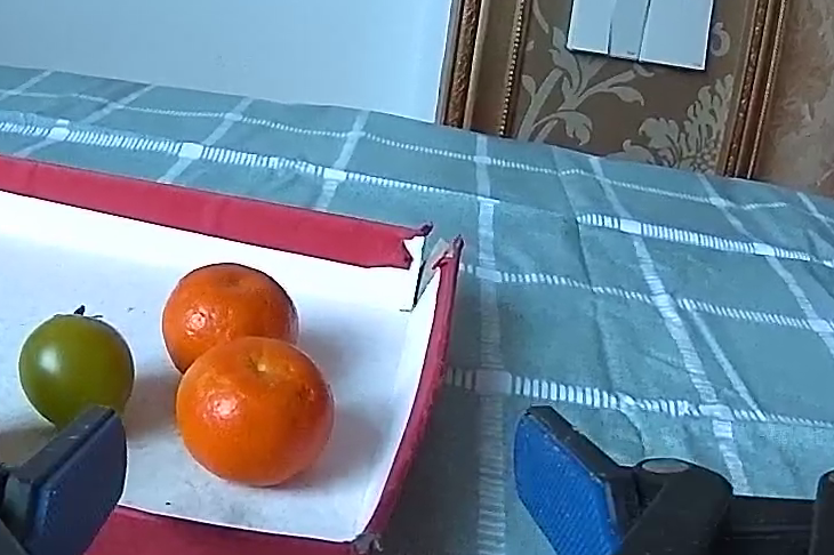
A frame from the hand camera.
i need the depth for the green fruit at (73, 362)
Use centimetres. 23.8 centimetres.
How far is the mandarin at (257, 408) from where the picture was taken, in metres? 0.225 metres.
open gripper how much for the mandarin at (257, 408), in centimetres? 4.4 centimetres.
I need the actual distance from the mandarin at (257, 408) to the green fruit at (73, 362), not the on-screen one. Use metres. 0.057 metres.
